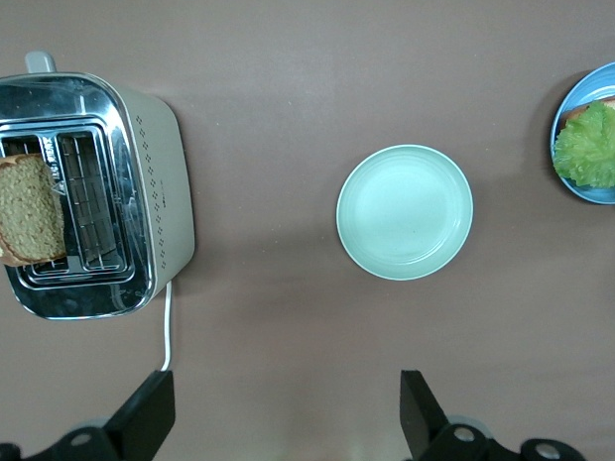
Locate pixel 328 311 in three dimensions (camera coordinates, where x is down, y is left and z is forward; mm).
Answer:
(128, -34, 604)

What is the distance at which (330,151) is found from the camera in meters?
0.555

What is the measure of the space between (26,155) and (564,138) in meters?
0.658

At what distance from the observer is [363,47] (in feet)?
1.730

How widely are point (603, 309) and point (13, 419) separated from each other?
981 millimetres

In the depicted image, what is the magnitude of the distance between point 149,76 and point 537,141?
0.562 metres

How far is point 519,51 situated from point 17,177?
2.061ft

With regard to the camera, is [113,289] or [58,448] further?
[113,289]

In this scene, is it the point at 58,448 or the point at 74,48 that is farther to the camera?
the point at 74,48

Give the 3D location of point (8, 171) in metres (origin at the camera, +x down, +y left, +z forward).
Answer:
(-0.055, 0.275, 0.354)

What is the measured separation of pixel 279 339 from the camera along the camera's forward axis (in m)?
0.613

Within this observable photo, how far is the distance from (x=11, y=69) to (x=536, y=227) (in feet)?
2.580

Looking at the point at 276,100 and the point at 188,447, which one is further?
the point at 188,447

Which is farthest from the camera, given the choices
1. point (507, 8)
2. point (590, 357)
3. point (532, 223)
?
point (590, 357)

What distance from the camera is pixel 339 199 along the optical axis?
21.64 inches

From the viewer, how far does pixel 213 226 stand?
57.5cm

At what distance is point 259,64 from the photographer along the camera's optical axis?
0.530m

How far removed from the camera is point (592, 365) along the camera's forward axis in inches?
24.85

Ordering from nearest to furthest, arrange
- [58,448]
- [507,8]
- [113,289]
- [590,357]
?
[58,448] → [113,289] → [507,8] → [590,357]

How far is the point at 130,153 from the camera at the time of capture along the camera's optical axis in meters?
0.378

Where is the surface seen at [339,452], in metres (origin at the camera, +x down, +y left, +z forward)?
(0.385, -0.056, 0.657)

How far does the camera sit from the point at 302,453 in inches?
25.85

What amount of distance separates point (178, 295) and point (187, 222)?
0.443ft
